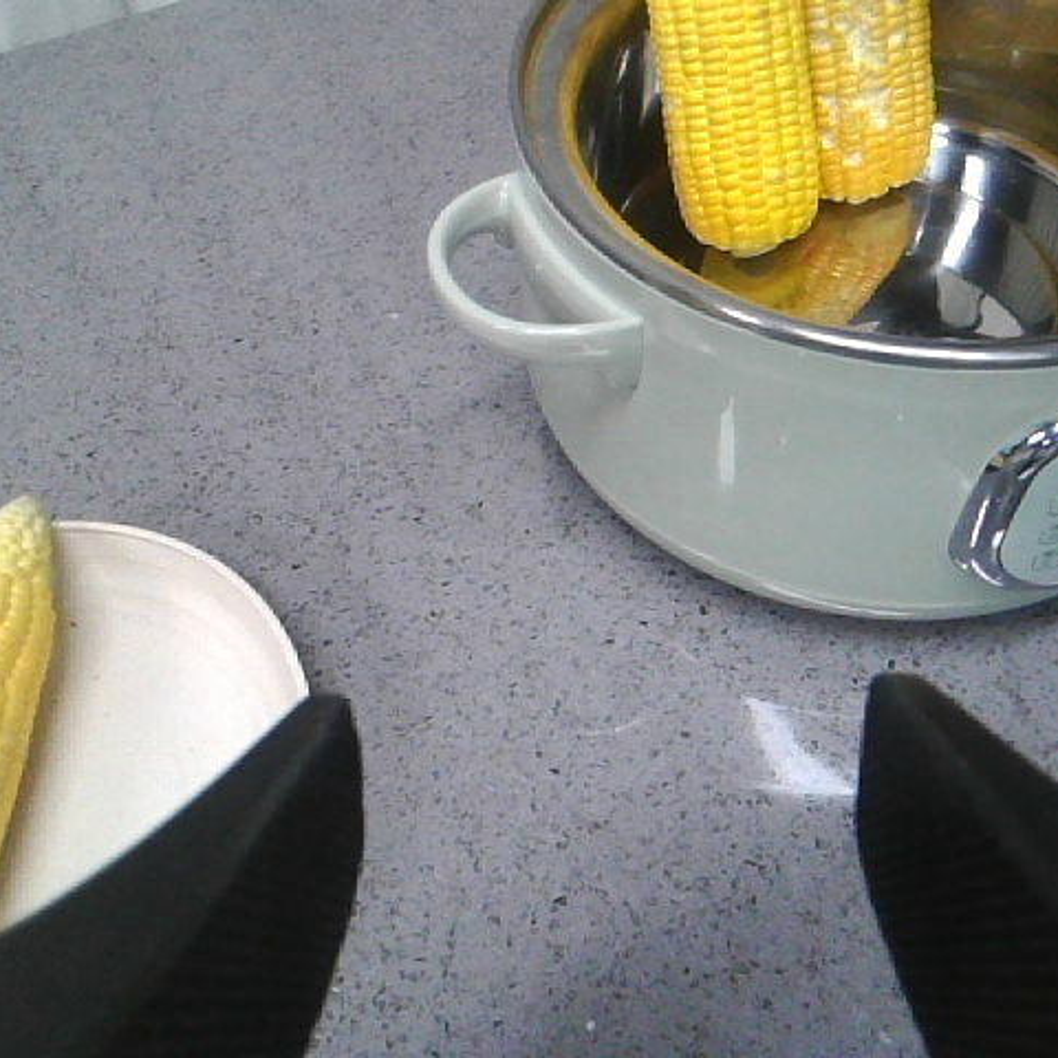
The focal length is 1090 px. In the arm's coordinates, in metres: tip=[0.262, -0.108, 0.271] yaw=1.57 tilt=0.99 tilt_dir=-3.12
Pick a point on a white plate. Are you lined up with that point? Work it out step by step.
White plate: pixel (146, 682)
Where the gripper would land if lowered vertically: (624, 1052)
Error right in the picture: about -0.149 m
Error up in the picture: about 0.105 m
Picture right, in the arm's axes = (cos(yaw), sin(yaw)) = (cos(1.57), sin(1.57)) = (0.001, 1.000)
Picture up, in the arm's axes = (-sin(yaw), cos(yaw)) = (-1.000, 0.001)
Move = error right * picture right + error up * picture up = -0.149 * (0.001, 1.000) + 0.105 * (-1.000, 0.001) = (-0.105, -0.149) m
Target = tip + move = (0.262, -0.108) + (-0.105, -0.149) = (0.157, -0.257) m
Distance to move = sqrt((-0.105)^2 + (-0.149)^2) = 0.182 m
Lined up (within 0.02 m)? 0.182 >= 0.02, so no
